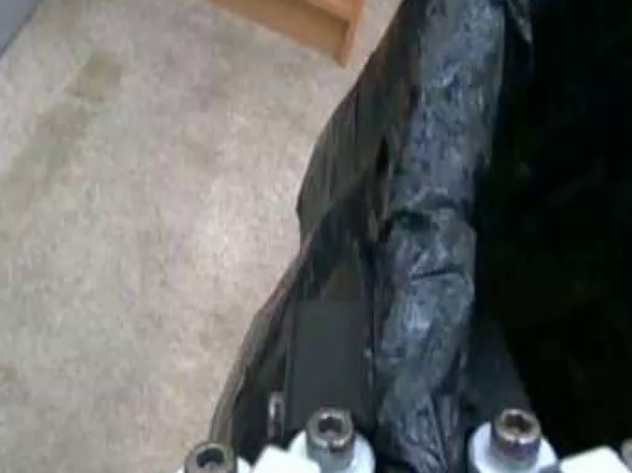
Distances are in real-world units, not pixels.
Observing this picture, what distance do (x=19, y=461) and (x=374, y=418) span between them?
42.8 centimetres

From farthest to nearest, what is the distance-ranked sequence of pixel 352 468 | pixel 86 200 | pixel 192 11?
pixel 192 11 → pixel 86 200 → pixel 352 468

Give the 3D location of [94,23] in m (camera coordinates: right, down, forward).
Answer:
(-0.286, -0.205, 0.799)

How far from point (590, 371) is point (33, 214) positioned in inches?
20.33

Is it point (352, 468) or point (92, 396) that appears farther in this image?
point (92, 396)

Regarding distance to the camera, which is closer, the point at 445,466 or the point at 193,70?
the point at 445,466

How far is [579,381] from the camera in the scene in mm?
234

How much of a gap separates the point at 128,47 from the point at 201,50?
9.7 centimetres

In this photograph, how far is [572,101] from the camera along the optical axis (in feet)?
0.594

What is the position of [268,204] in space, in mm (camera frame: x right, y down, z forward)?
(-53, -26, 697)

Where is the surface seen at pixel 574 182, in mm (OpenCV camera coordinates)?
(87, -13, 200)

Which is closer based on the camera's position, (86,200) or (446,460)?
(446,460)

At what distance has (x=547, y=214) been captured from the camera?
0.207 metres

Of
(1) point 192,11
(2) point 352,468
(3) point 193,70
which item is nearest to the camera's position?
(2) point 352,468

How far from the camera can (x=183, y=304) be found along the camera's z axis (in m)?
0.572

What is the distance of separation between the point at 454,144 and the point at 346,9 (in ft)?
2.753

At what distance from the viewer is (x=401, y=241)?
10.0 cm

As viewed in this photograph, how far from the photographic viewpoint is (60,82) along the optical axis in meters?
0.707

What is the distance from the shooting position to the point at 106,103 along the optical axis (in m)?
0.713

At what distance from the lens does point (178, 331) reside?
1.814 ft

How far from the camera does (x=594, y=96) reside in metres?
0.181

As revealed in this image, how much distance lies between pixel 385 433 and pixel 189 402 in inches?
17.61
